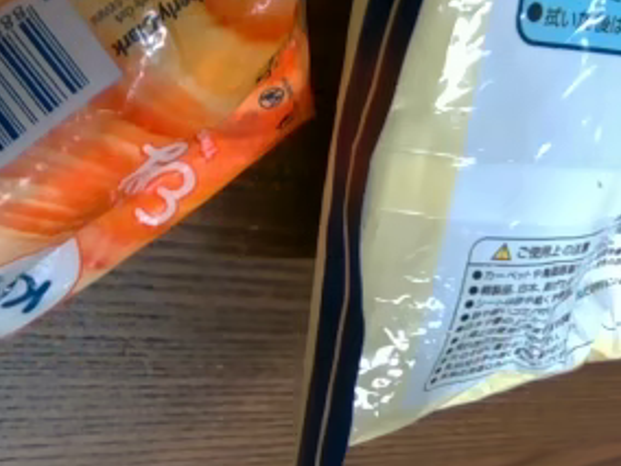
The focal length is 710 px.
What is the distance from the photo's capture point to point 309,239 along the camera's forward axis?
17.2 centimetres

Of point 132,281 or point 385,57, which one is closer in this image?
point 385,57

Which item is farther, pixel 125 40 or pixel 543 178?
pixel 543 178

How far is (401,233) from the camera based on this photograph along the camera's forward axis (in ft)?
0.44

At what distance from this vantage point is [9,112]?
0.291 ft

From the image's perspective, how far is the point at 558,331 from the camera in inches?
6.79

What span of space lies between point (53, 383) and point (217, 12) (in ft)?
0.34

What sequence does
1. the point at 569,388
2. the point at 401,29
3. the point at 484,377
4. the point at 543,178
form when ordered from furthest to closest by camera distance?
the point at 569,388 → the point at 484,377 → the point at 543,178 → the point at 401,29

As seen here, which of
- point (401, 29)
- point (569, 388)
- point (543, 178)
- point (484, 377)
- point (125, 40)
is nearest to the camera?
point (125, 40)

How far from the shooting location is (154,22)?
0.09 metres

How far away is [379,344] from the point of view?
0.465ft

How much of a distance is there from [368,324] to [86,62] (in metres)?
0.07

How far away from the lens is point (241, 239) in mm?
164

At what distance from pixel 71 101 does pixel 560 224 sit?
0.10 metres

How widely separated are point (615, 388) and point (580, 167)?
13.4cm

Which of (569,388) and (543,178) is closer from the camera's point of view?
(543,178)

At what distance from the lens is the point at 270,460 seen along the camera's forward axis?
0.20 metres

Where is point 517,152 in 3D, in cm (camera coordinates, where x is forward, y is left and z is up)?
(13.5, -3.9, 1.5)

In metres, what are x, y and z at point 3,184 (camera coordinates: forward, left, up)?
(0.089, 0.039, 0.006)

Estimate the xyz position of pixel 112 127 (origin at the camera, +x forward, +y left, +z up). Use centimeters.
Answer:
(9.3, 2.6, 1.4)

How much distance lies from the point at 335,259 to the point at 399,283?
13 millimetres

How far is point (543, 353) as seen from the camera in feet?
0.57

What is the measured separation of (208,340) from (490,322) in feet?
0.22
